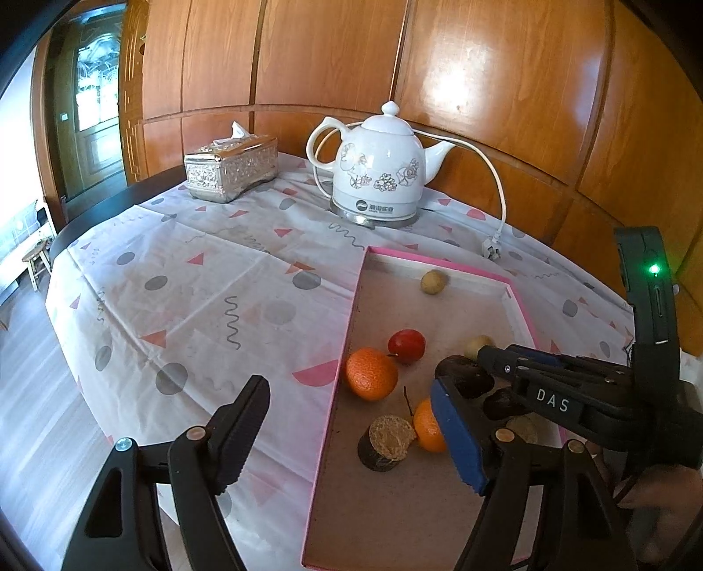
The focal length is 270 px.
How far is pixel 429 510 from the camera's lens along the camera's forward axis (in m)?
0.134

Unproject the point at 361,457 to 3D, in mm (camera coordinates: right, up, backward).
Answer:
(8, -98, -156)

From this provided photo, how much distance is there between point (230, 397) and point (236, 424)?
0.382ft

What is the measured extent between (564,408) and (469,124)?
498 mm

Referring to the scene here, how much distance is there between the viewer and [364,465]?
0.510 feet

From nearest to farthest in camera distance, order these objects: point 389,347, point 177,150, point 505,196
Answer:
point 389,347, point 505,196, point 177,150

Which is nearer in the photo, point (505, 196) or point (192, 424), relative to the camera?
point (192, 424)

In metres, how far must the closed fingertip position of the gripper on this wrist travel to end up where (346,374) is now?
0.048

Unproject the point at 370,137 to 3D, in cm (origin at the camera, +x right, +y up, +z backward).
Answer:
(3.1, 24.3, -33.4)

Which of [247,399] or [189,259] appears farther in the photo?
[189,259]

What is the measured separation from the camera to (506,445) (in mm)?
65

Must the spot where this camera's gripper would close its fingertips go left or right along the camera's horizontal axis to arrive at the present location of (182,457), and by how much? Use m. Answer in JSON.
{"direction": "left", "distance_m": 0.048}

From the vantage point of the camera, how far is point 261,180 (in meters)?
0.485

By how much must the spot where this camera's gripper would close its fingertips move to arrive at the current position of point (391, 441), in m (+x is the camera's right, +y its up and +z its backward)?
(0.026, -0.047, -0.018)

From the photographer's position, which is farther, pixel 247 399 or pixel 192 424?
pixel 192 424

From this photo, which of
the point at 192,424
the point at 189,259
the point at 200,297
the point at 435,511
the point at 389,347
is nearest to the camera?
the point at 435,511

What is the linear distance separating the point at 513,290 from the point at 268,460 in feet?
1.004

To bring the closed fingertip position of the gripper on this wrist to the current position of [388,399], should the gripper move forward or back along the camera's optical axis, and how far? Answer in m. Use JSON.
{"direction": "forward", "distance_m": 0.065}

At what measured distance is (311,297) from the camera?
27.2 cm

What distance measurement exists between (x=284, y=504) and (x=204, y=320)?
6.94 inches

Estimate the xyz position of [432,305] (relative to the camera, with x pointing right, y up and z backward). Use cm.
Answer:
(8.9, 0.2, -28.1)

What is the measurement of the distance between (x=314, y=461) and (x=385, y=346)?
0.116 m

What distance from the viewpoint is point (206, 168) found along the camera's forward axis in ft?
1.255

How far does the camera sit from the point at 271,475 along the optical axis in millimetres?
144

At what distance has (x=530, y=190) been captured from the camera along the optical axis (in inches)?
15.60

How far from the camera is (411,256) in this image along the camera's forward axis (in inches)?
11.79

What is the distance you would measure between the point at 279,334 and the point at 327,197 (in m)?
0.318
